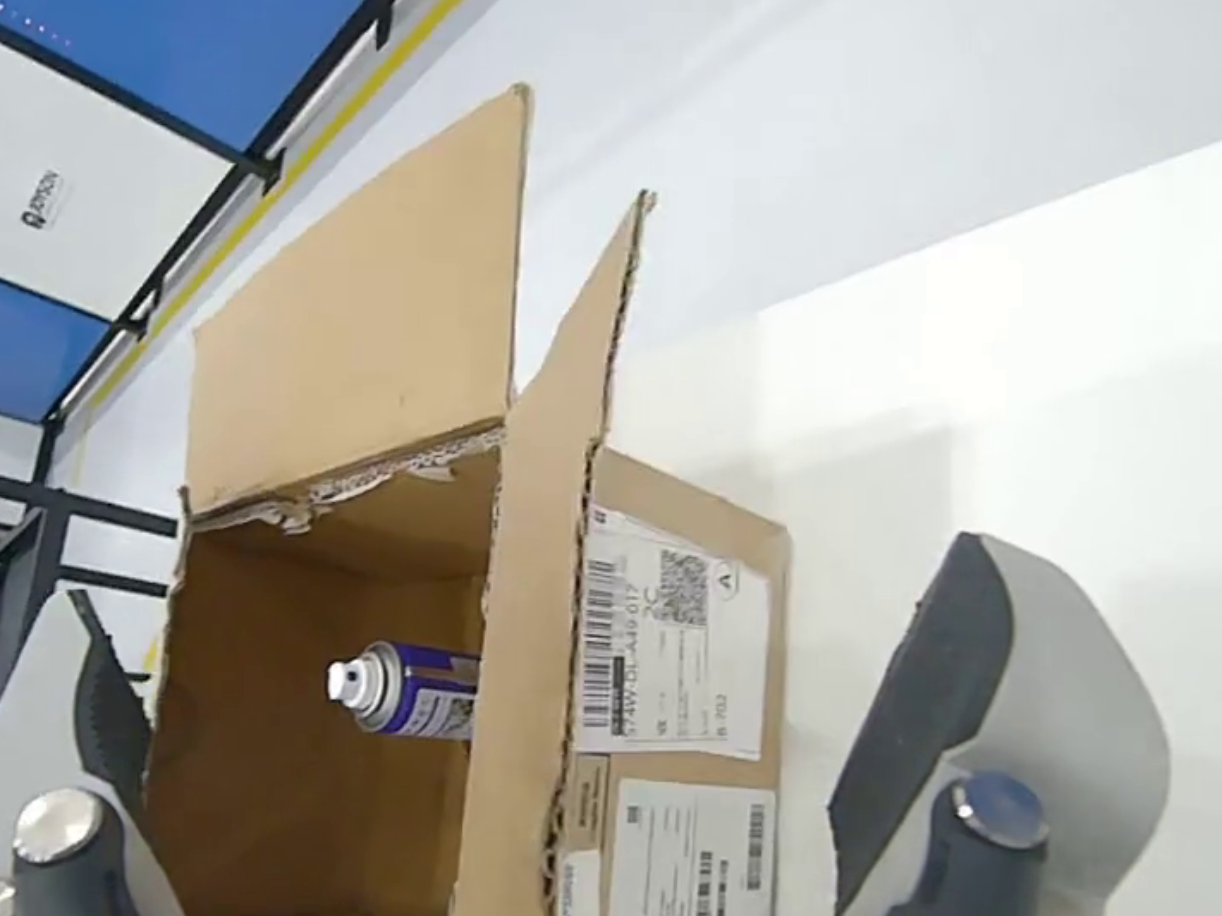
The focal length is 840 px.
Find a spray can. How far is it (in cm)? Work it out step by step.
Pixel: (397, 686)
Edge pixels: (396, 735), (406, 642)
Size in pixels = √((406 - 396)² + (735 - 642)²) = 94 px
Actual size ≈ 4.2 cm
Depth = focal length × actual size / size in pixels = 840 × 4.2 / 94 = 37.5 cm
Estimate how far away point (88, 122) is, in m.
2.676
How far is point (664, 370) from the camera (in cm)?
44.5
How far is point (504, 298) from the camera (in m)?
0.272
